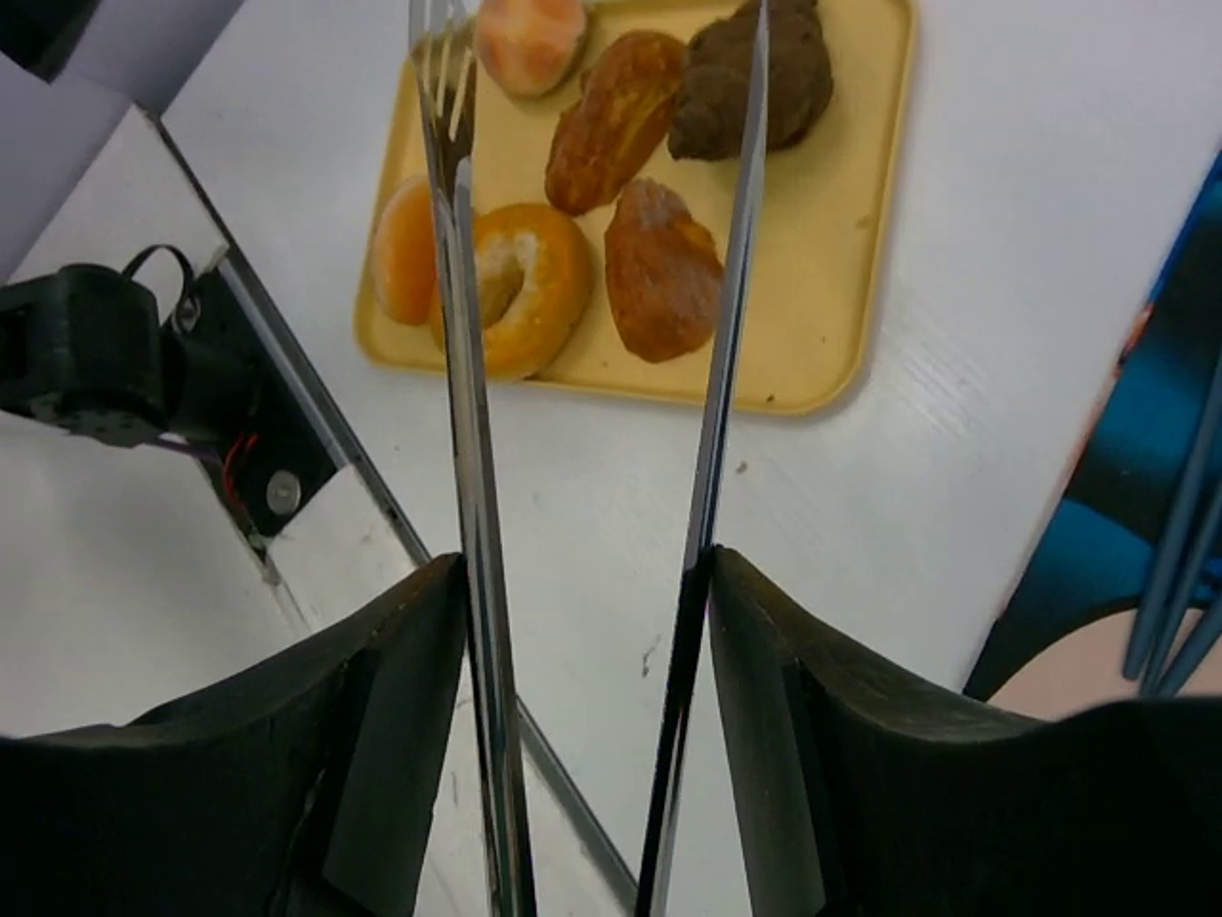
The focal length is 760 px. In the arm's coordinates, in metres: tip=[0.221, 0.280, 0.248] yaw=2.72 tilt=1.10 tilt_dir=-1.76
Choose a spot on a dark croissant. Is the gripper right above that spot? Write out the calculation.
Dark croissant: pixel (799, 79)
Where the gripper would land: (806, 580)
Offset right in the image ≈ 0.020 m
Offset up in the image ≈ 0.213 m
Image right, in the arm's axes = (cos(yaw), sin(yaw)) = (cos(2.72), sin(2.72)) = (-0.912, 0.409)
Image up, in the arm's axes = (-sin(yaw), cos(yaw)) = (-0.409, -0.912)
Move = offset right · image right + offset up · image up = 0.020 · (-0.912, 0.409) + 0.213 · (-0.409, -0.912) = (-0.105, -0.186) m
New position = tip + move = (0.221, 0.280) + (-0.105, -0.186) = (0.116, 0.094) m
Length of the move = √((-0.105)² + (-0.186)²) = 0.214 m
Lined up (within 0.02 m)? 0.214 ≥ 0.02, so no
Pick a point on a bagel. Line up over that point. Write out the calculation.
Bagel: pixel (526, 287)
Where the gripper would land: (806, 580)
Offset right in the image ≈ -0.125 m
Offset up in the image ≈ 0.149 m
Image right, in the arm's axes = (cos(yaw), sin(yaw)) = (cos(2.72), sin(2.72)) = (-0.912, 0.409)
Image up, in the arm's axes = (-sin(yaw), cos(yaw)) = (-0.409, -0.912)
Move = offset right · image right + offset up · image up = -0.125 · (-0.912, 0.409) + 0.149 · (-0.409, -0.912) = (0.053, -0.187) m
New position = tip + move = (0.221, 0.280) + (0.053, -0.187) = (0.274, 0.093) m
Length of the move = √(0.053² + (-0.187)²) = 0.194 m
Lined up to begin with (within 0.02 m)? 0.194 ≥ 0.02, so no
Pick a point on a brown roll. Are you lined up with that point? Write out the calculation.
Brown roll: pixel (615, 119)
Where the gripper would land: (806, 580)
Offset right in the image ≈ -0.076 m
Offset up in the image ≈ 0.233 m
Image right, in the arm's axes = (cos(yaw), sin(yaw)) = (cos(2.72), sin(2.72)) = (-0.912, 0.409)
Image up, in the arm's axes = (-sin(yaw), cos(yaw)) = (-0.409, -0.912)
Move = offset right · image right + offset up · image up = -0.076 · (-0.912, 0.409) + 0.233 · (-0.409, -0.912) = (-0.026, -0.244) m
New position = tip + move = (0.221, 0.280) + (-0.026, -0.244) = (0.195, 0.036) m
Length of the move = √((-0.026)² + (-0.244)²) = 0.245 m
Lined up (within 0.02 m)? 0.245 ≥ 0.02, so no
